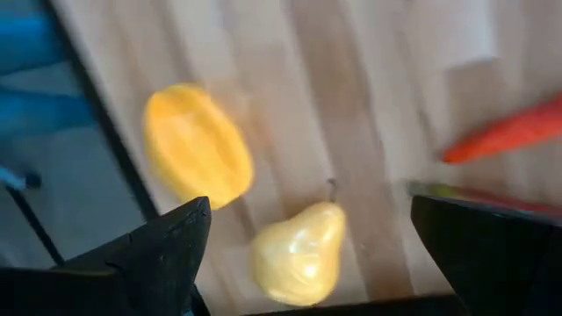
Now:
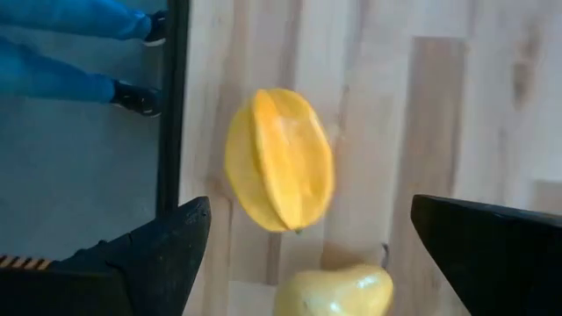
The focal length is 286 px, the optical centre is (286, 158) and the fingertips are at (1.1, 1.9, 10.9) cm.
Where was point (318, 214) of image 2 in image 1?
[246, 183]
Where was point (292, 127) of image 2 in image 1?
[189, 120]
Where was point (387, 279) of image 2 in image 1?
[335, 211]
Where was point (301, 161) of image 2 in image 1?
[210, 147]
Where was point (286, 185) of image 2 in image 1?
[202, 173]
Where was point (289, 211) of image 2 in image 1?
[216, 193]
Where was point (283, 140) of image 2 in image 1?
[183, 135]
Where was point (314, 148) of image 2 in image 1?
[217, 132]
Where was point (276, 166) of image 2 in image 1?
[184, 162]
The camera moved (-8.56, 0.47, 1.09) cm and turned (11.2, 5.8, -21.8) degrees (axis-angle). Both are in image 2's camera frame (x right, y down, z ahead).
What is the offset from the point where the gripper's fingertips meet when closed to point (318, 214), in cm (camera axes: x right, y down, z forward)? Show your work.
In image 1: (246, 183)
Lens distortion: small
Corrected for the turn = (246, 183) rotated by (-11.2, -5.8, 21.8) degrees = (197, 217)
Parallax in x = 197 - 318 = -121 px
Pixels from centre = 197 - 286 = -89 px
Depth = (focal length * move right - pixels from centre * move ahead) / parallax = (286 * (-8.56) - (-89) * 1.09) / (-121) = (-2448.16 - (-97.01)) / (-121) = -2351.15 / (-121) = 19.4 cm
Right of the camera = (x - centre x) * depth / focal length = (318 - 286) * 19.4 / 286 = 2.2 cm
Down from the camera = (y - centre y) * depth / focal length = (214 - 158) * 19.4 / 286 = 3.8 cm
From the fingertips = (right, down, depth) - fingertips = (2.2, 3.8, 19.4) - (1.1, 1.9, 10.9) = (1.1, 1.9, 8.5) cm
Would closing now pinch that exact spot? no
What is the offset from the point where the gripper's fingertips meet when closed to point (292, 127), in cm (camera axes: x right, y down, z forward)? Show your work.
In image 1: (189, 120)
Lens distortion: small
Corrected for the turn = (189, 120) rotated by (-11.2, -5.8, 21.8) degrees = (170, 135)
Parallax in x = 170 - 292 = -122 px
Pixels from centre = 170 - 286 = -116 px
Depth = (focal length * move right - pixels from centre * move ahead) / parallax = (286 * (-8.56) - (-116) * 1.09) / (-122) = (-2448.16 - (-126.44)) / (-122) = -2321.72 / (-122) = 19.0 cm
Right of the camera = (x - centre x) * depth / focal length = (292 - 286) * 19.0 / 286 = 0.4 cm
Down from the camera = (y - centre y) * depth / focal length = (127 - 158) * 19.0 / 286 = -2.1 cm
From the fingertips = (right, down, depth) - fingertips = (0.4, -2.1, 19.0) - (1.1, 1.9, 10.9) = (-0.7, -4.0, 8.1) cm
Would closing now pinch that exact spot? no
